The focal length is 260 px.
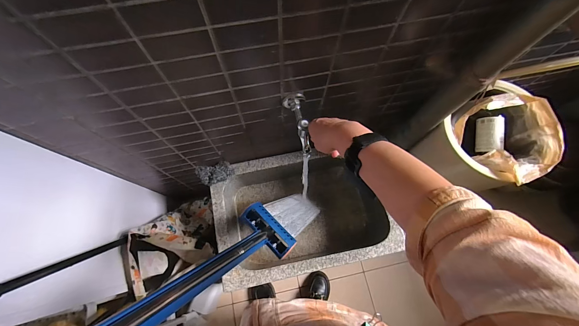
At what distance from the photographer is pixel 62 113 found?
461mm

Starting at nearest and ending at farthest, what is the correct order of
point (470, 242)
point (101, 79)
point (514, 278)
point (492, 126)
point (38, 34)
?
point (514, 278) → point (470, 242) → point (38, 34) → point (101, 79) → point (492, 126)

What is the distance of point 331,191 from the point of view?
1.03 m

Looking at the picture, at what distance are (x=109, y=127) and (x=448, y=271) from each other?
62.3 cm

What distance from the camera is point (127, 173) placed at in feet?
2.58

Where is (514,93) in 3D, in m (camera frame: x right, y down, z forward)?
(0.585, -0.181, 0.665)

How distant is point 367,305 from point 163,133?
1.09 meters

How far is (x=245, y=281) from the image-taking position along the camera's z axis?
0.78 metres

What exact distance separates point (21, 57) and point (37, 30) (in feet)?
0.18

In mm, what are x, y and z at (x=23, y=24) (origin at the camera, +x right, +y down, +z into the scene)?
(-315, -164, 303)

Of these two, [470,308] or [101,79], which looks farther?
[101,79]

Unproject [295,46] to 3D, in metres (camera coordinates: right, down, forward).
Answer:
(0.012, -0.252, 0.555)

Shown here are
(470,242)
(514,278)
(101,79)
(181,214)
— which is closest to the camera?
(514,278)

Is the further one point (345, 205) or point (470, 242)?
point (345, 205)

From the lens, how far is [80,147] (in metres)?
0.58

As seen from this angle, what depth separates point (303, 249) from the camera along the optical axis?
1.00 m

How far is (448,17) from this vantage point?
43.7 centimetres

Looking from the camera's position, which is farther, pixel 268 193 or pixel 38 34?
pixel 268 193

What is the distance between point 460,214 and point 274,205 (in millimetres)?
484

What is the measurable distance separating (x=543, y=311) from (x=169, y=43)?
0.48 metres

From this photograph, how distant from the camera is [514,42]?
15.20 inches

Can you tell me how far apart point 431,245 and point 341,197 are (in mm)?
803

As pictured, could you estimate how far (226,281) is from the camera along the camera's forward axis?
0.78 m
